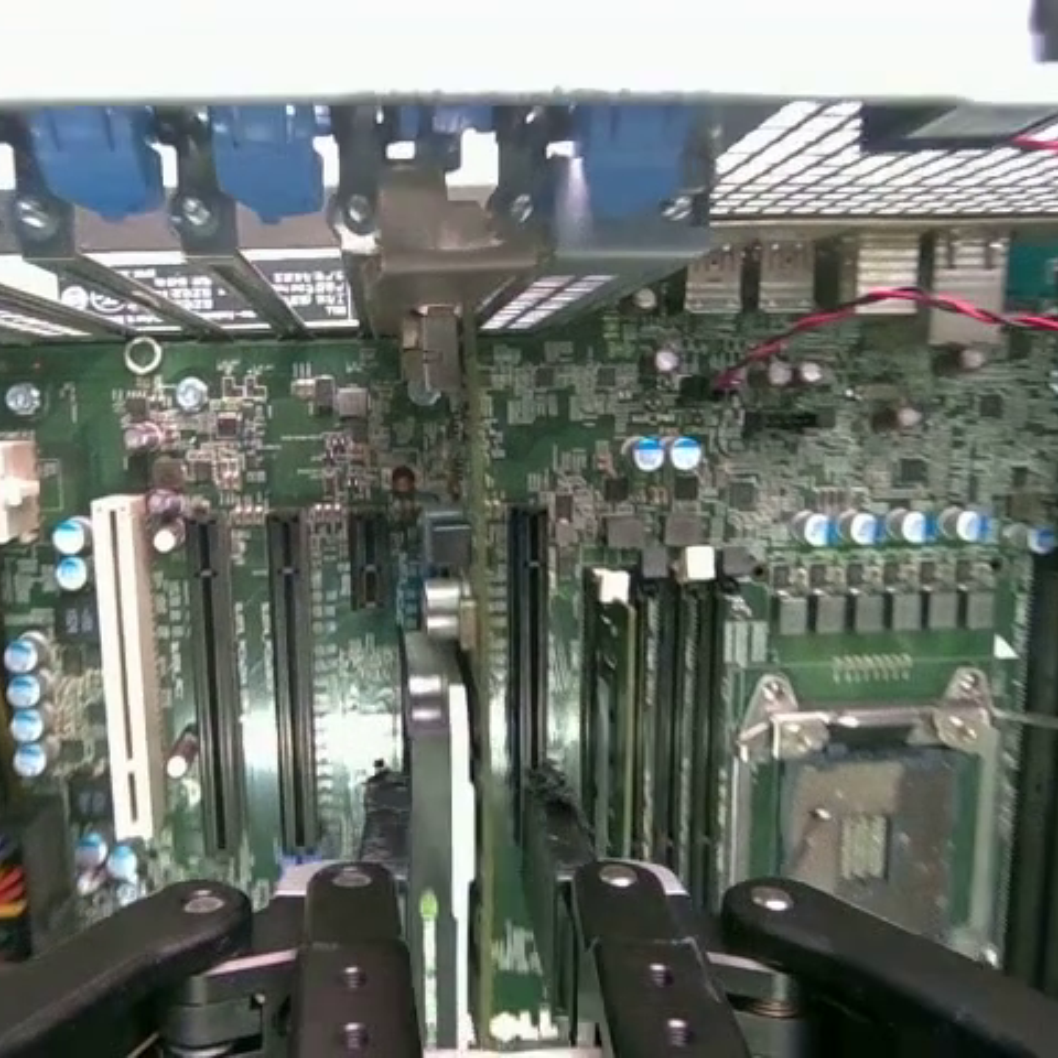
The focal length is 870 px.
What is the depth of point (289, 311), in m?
0.175
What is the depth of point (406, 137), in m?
0.106
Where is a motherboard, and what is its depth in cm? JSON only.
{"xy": [739, 611], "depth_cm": 23.0}
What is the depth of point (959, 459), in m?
0.229
